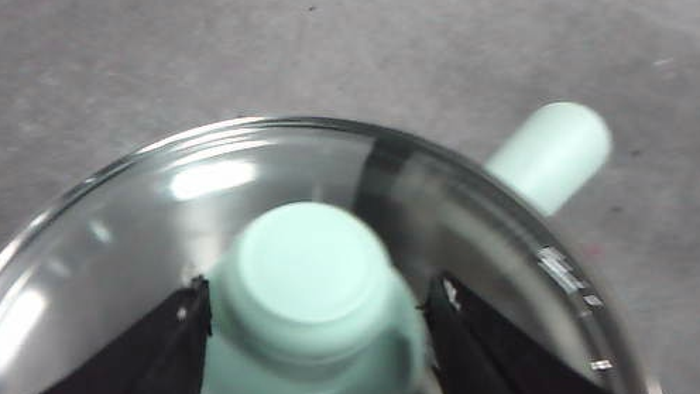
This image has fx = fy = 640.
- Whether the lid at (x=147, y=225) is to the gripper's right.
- No
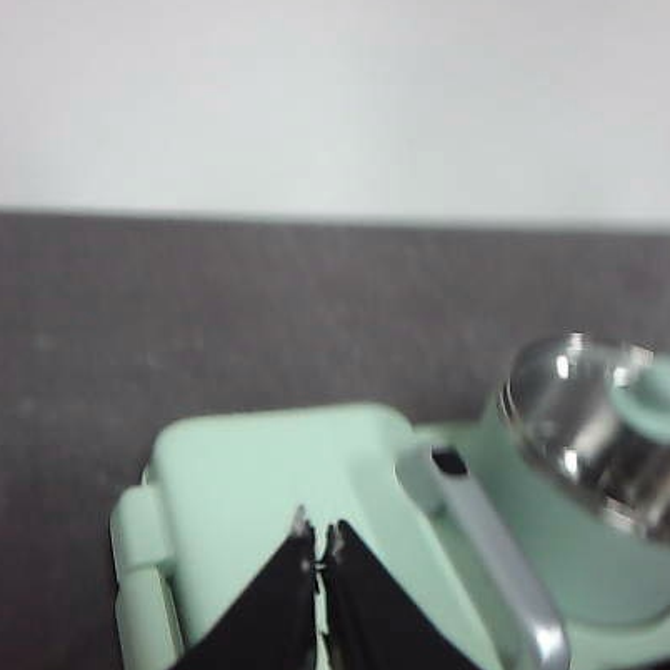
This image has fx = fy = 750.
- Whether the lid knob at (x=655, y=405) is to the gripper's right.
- Yes
